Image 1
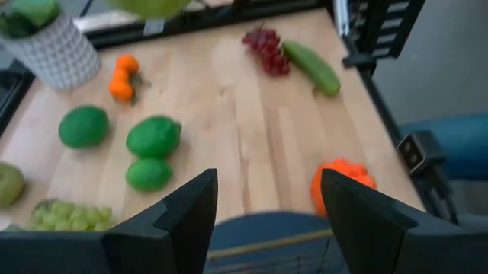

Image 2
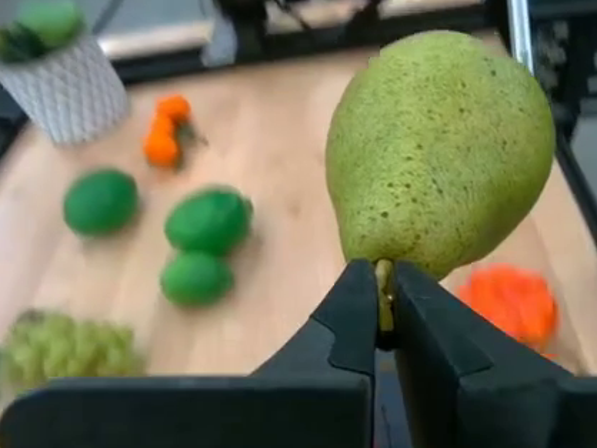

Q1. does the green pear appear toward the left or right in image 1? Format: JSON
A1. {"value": "left"}

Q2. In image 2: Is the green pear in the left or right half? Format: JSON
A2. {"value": "right"}

